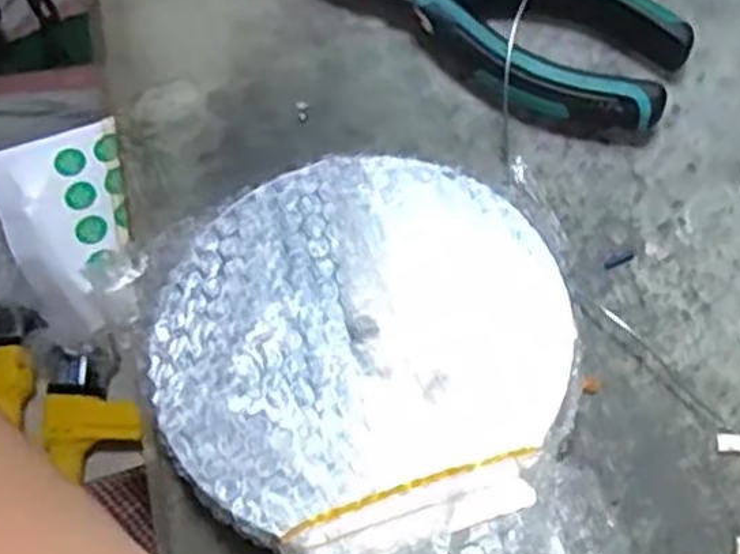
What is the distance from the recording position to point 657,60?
30.0cm

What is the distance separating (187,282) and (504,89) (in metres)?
0.119

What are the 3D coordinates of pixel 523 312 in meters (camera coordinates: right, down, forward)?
(0.044, 0.010, 0.254)

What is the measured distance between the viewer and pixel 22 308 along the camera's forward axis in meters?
1.106

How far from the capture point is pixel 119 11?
1.101 feet

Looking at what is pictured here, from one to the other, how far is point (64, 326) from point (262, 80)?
830 mm

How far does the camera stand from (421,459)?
23.5 cm

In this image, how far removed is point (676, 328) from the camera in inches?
10.62

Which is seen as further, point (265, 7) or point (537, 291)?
point (265, 7)

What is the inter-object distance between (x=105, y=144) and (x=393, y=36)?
0.338 ft

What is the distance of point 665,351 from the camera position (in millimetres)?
267

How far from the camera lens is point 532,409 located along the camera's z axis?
0.778 feet

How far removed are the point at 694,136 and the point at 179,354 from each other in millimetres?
180

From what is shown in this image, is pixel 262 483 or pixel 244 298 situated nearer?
pixel 262 483

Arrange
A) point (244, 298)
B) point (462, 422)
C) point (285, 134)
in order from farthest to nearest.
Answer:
point (285, 134) → point (244, 298) → point (462, 422)

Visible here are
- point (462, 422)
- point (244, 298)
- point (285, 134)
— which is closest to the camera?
point (462, 422)

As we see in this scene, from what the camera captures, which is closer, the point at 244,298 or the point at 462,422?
the point at 462,422

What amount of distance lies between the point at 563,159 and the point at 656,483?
111mm

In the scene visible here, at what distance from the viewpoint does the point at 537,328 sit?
251mm

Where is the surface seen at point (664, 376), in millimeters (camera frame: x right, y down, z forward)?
(90, 31, 265)

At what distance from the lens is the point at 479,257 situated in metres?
0.263

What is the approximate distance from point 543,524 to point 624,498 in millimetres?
43

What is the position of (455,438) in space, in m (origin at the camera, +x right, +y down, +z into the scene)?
(0.023, 0.043, 0.236)
